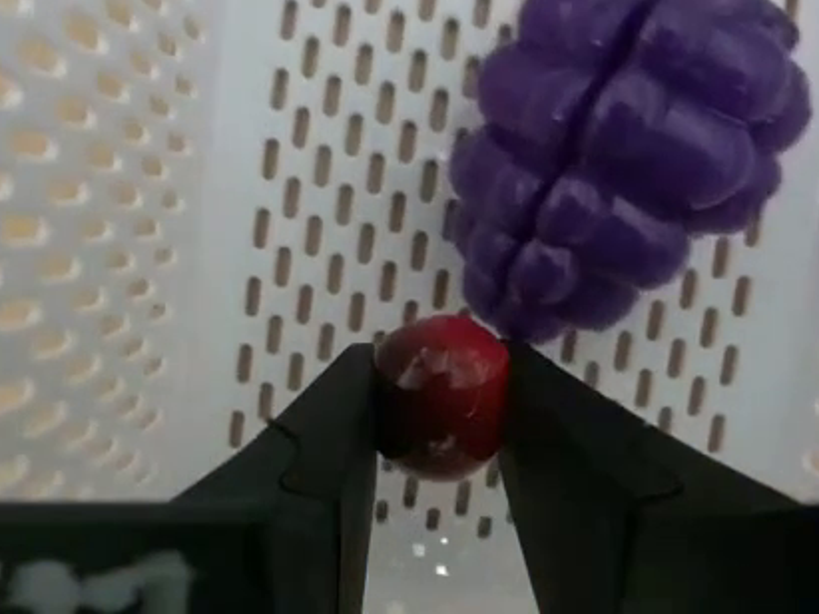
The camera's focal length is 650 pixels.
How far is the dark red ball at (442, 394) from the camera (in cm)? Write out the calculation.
Real span ≈ 2.3 cm
Edges: (442, 315), (442, 479)
Span in the image = 479 − 315 = 164 px
Depth = focal length × real span / span in the image = 650 × 2.3 / 164 = 9.1 cm
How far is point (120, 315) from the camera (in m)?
0.112
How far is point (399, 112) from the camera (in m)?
0.129
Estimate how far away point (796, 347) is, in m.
0.128
